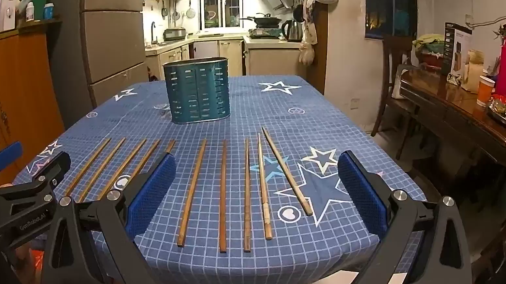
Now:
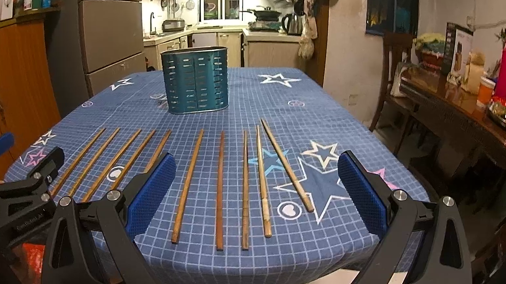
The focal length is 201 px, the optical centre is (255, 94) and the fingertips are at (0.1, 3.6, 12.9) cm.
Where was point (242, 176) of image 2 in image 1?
[244, 183]
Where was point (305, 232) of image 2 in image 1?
[304, 234]
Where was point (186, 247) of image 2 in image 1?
[191, 250]
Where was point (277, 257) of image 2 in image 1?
[278, 258]
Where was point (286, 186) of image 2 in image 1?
[286, 191]
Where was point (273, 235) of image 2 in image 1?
[274, 237]
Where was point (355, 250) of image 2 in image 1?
[352, 251]
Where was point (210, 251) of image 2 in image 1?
[213, 254]
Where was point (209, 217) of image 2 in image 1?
[212, 221]
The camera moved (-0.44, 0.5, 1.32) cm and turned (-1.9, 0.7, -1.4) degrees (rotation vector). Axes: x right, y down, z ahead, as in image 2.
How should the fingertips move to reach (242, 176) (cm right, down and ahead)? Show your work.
Same point in image 1: (244, 183)
Lens distortion: small
Without the rotation = (244, 183) rotated by (1.9, -0.7, 1.4) degrees = (240, 175)
Shift in x = 240 − 242 = -2 px, too small to triangulate
Depth by eye ≈ 26.4 cm
Right of the camera ≈ -1.7 cm
Down from the camera ≈ 11.5 cm
Offset = (right, down, depth) − fingertips = (-1.7, 11.5, 26.4) − (0.1, 3.6, 12.9) = (-1.8, 7.9, 13.5) cm
Between the fingers? no
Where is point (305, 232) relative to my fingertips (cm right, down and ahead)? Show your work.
Same point in image 1: (304, 234)
Lens distortion: too large to triangulate
Depth by eye ≈ 17.4 cm
Right of the camera ≈ 5.4 cm
Down from the camera ≈ 14.9 cm
Offset = (right, down, depth) − fingertips = (5.4, 14.9, 17.4) − (0.1, 3.6, 12.9) = (5.3, 11.3, 4.5) cm
Between the fingers? no
